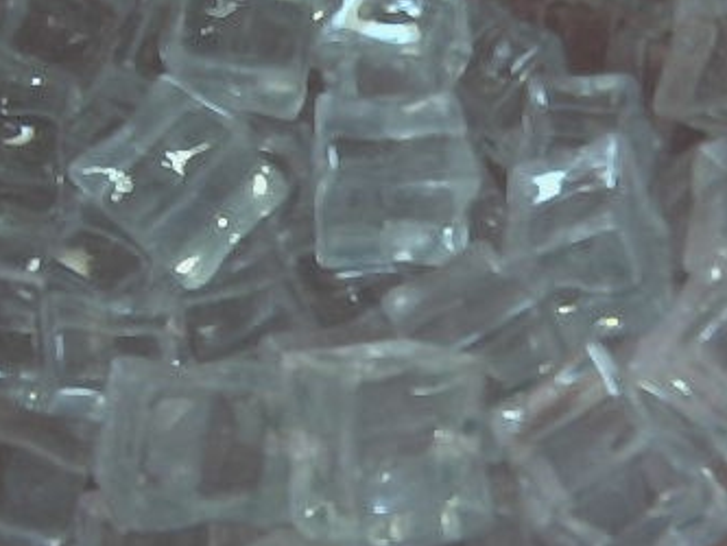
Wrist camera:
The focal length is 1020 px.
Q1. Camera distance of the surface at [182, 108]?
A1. 0.184 metres

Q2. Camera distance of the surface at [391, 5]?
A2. 0.194 metres

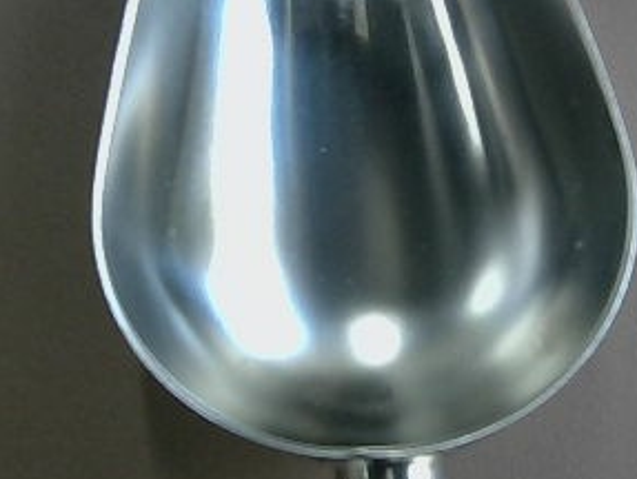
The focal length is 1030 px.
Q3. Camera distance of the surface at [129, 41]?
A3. 0.198 metres

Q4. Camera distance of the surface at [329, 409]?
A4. 0.186 metres

